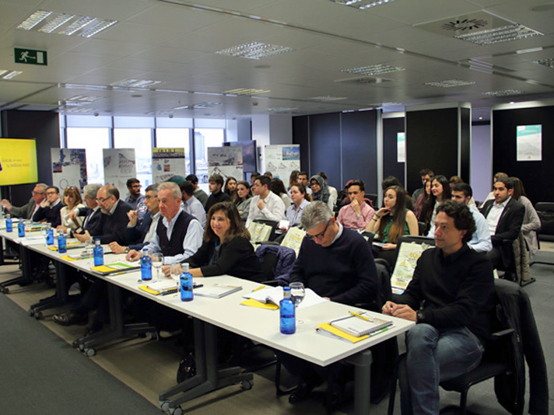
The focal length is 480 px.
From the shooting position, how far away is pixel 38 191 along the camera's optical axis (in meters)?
7.77

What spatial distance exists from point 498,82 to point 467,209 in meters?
7.26

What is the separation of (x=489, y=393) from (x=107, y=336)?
3183 millimetres

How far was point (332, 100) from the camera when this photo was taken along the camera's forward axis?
37.1ft

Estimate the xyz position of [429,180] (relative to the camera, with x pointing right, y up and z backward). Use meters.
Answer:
(2.22, 0.39, -7.08)

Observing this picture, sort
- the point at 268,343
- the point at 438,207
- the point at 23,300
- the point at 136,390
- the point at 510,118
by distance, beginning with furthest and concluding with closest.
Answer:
1. the point at 510,118
2. the point at 23,300
3. the point at 136,390
4. the point at 438,207
5. the point at 268,343

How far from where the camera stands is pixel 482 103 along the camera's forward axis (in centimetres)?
1284

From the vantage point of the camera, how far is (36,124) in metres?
10.6

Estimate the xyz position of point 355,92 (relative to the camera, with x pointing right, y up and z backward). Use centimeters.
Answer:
(161, 236, -983)

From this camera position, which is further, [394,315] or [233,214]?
[233,214]

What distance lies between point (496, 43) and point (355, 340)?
4790mm

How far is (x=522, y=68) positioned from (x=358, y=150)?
6.56 m

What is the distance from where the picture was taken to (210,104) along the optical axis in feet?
37.0

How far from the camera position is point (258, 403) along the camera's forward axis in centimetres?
337

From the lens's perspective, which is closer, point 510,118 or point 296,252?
point 296,252

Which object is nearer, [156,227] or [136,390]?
[136,390]

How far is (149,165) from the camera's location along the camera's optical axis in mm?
14843

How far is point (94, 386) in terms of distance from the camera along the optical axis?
12.2ft

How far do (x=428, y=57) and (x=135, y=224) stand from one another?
14.3 ft

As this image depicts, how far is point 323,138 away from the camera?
14.7 meters

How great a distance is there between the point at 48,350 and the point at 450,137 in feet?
29.1

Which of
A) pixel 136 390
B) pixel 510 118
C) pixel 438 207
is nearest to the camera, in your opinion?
pixel 438 207

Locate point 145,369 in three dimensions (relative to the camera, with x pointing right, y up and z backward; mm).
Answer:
(-1110, -1366, -4004)
